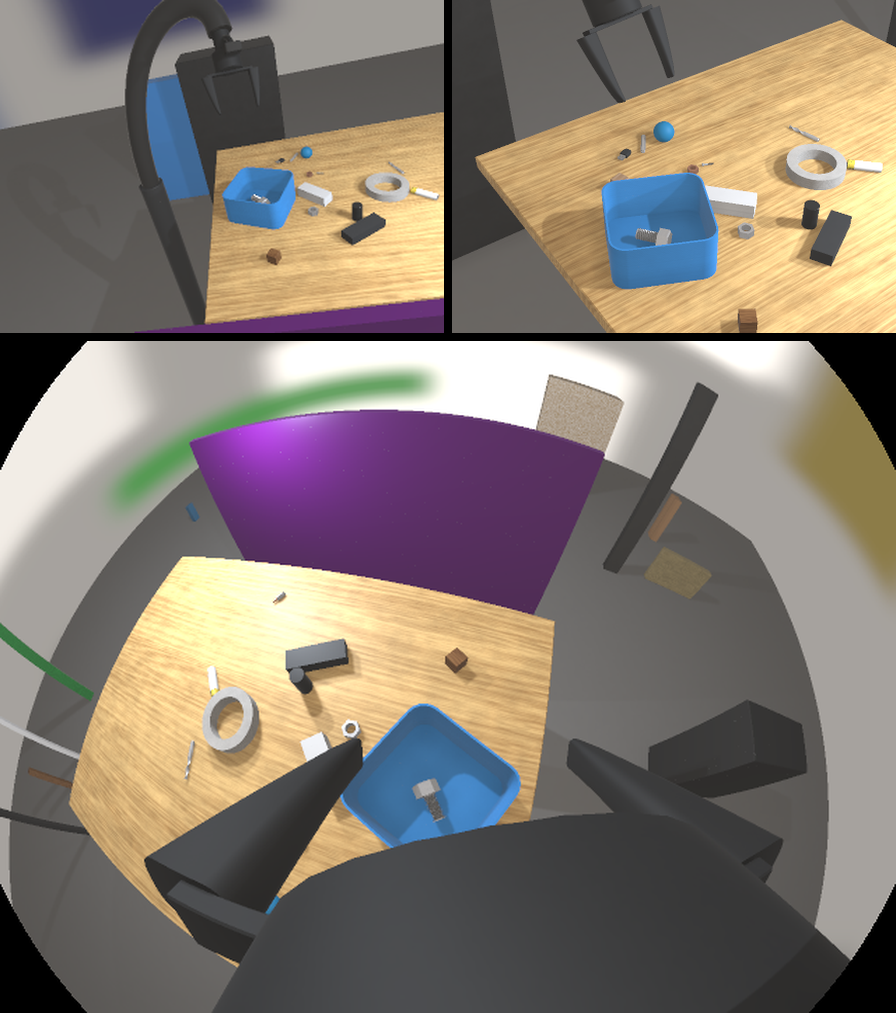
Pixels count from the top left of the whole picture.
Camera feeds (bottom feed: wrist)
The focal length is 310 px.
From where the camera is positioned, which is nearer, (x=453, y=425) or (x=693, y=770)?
(x=453, y=425)

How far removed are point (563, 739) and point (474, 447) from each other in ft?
4.42

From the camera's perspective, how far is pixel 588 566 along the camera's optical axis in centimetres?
201.9

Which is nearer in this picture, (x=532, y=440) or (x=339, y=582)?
(x=532, y=440)

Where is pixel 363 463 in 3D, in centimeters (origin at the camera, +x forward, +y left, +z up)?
(54.3, 18.6, 46.9)

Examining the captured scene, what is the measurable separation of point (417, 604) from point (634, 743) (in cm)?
149.0

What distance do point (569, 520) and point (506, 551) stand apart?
0.18m

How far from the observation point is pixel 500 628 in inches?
21.84

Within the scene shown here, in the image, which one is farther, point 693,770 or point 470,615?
point 693,770

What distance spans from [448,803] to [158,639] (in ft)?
2.47

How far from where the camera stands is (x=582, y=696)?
1558mm

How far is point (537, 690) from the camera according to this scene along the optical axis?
0.51 meters

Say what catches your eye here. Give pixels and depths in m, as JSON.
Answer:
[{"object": "cylinder", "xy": [301, 680], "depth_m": 0.438}, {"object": "bolt", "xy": [428, 794], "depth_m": 0.396}, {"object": "bin", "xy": [420, 762], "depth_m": 0.439}, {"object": "block", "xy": [455, 660], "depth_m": 0.490}, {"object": "nut", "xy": [348, 725], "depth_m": 0.450}]

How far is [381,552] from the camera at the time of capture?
79.4 cm

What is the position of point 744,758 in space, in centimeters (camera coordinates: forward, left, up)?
(74.6, -112.2, -31.0)

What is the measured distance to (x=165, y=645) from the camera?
49.4cm

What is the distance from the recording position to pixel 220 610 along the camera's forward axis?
54.0cm

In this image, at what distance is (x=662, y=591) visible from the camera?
201.6 cm
